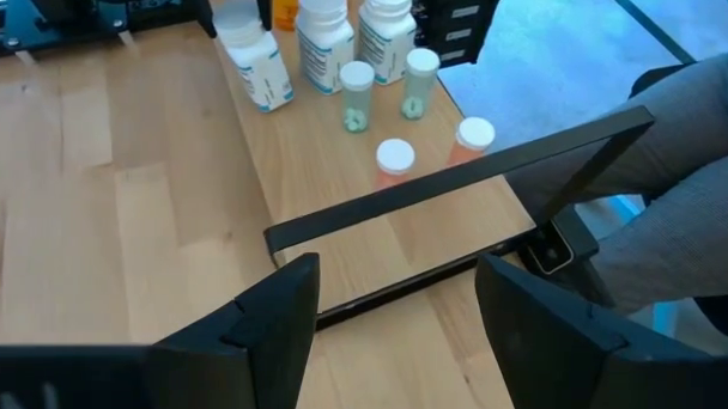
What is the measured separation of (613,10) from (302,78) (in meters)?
2.065

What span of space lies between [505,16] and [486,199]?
176.9 centimetres

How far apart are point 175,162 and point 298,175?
144 millimetres

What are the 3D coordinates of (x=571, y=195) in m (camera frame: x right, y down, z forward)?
(0.143, -0.006, 0.265)

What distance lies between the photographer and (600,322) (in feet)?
0.223

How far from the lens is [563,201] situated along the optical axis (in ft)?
0.900

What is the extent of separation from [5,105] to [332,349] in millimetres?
432

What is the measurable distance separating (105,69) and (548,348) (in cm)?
52.7

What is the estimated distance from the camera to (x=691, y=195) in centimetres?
58.5

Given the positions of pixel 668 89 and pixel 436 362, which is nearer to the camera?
pixel 436 362

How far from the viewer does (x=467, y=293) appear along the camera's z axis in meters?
0.331

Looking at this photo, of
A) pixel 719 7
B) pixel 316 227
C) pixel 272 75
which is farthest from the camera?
pixel 719 7

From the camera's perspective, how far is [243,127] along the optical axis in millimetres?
352

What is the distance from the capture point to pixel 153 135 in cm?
39.8

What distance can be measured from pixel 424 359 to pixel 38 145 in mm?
426

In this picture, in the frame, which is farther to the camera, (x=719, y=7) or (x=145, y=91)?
(x=719, y=7)

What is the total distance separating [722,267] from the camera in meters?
0.553

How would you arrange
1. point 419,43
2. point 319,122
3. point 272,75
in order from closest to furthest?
point 272,75 → point 319,122 → point 419,43

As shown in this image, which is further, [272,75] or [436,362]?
[272,75]

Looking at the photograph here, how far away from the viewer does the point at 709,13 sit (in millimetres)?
1828

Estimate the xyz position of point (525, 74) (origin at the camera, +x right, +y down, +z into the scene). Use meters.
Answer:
(0.658, -0.531, 1.580)

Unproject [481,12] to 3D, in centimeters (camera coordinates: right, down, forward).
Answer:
(18.8, -30.7, 61.7)

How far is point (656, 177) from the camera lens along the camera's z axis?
2.170ft
